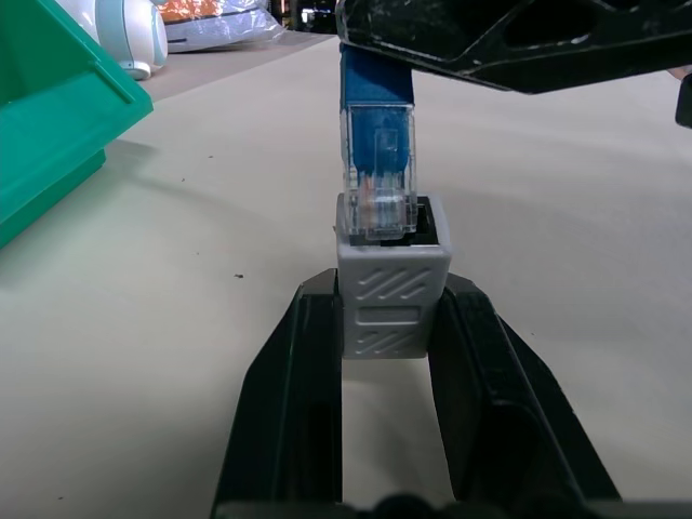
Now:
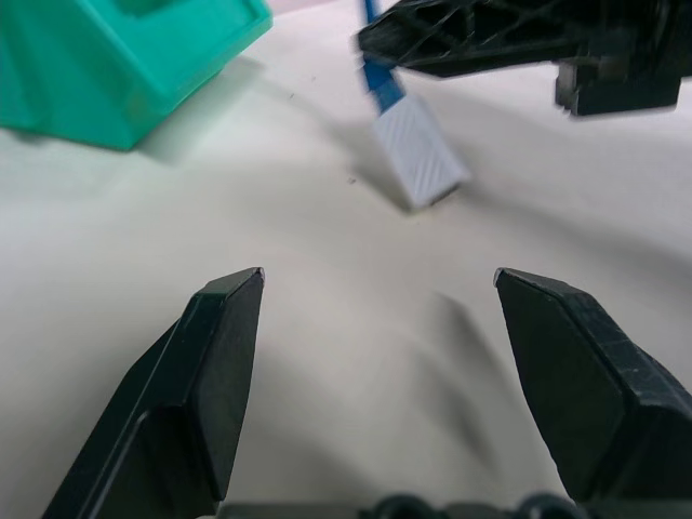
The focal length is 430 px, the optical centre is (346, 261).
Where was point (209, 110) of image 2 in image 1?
[79, 212]
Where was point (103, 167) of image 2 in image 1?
out of view
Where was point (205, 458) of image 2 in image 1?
on the gripper
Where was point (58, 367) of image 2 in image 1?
out of view
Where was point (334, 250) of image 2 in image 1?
[208, 383]
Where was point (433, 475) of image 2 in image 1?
out of view
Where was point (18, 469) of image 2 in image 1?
out of view
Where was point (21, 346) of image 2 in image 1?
out of view
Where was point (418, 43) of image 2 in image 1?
moved
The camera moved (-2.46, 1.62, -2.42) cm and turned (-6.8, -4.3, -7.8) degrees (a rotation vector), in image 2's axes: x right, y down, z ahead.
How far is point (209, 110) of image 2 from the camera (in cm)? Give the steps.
In image 1: (79, 212)
Lens distortion: small
With the camera's turn undone = (79, 212) rotated by (6.8, 4.3, 7.8) degrees = (128, 129)
Shift in x = 128 − 209 = -81 px
Pixels from centre = 128 − 346 = -218 px
Depth = (focal length × move right − pixels from centre × move ahead) ÷ shift = (430 × (-2.46) − (-218) × (-2.42)) ÷ (-81) = (-1057.8 − 527.56) ÷ (-81) = -1585.36 ÷ (-81) = 19.6 cm
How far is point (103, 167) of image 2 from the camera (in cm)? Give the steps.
In image 1: out of view, so can't triangulate
Depth by eye ≈ 14.8 cm
